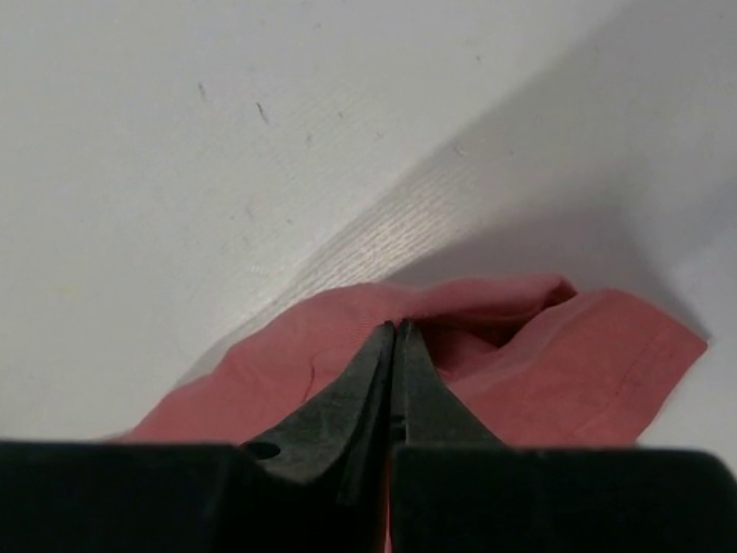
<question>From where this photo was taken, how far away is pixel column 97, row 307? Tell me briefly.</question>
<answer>The depth of pixel column 97, row 307 is 36 centimetres.</answer>
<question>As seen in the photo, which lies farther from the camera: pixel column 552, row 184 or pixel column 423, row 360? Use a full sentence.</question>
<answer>Between pixel column 552, row 184 and pixel column 423, row 360, the greater distance from the camera belongs to pixel column 552, row 184.</answer>
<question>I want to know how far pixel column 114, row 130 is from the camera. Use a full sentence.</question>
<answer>Along the camera's viewing axis, pixel column 114, row 130 is 34 centimetres out.</answer>
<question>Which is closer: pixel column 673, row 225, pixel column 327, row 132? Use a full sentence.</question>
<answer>Looking at pixel column 673, row 225 and pixel column 327, row 132, the camera sits closer to pixel column 673, row 225.</answer>
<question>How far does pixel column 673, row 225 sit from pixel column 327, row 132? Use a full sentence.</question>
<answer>As the crow flies, pixel column 327, row 132 to pixel column 673, row 225 is 16 centimetres.</answer>
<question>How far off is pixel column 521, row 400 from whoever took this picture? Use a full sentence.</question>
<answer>Seen from the camera, pixel column 521, row 400 lies at a depth of 25 centimetres.</answer>
